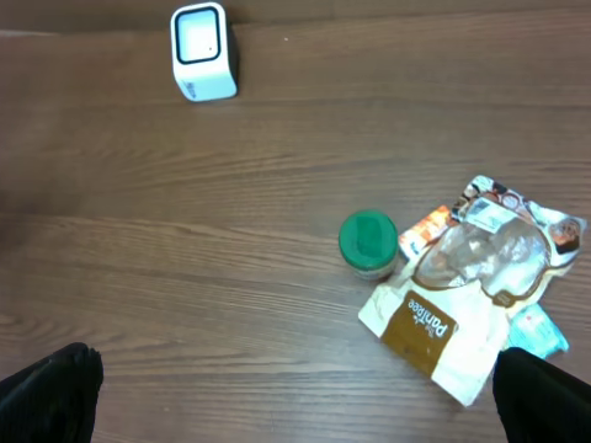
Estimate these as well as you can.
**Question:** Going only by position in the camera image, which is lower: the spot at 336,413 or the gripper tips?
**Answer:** The spot at 336,413 is lower in the camera image.

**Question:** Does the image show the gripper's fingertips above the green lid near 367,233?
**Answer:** No.

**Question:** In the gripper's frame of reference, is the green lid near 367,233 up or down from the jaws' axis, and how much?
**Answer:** You'd move 125 mm down.

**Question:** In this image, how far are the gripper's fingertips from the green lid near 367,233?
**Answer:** Distance from the fingertips to the green lid near 367,233: 353 mm.

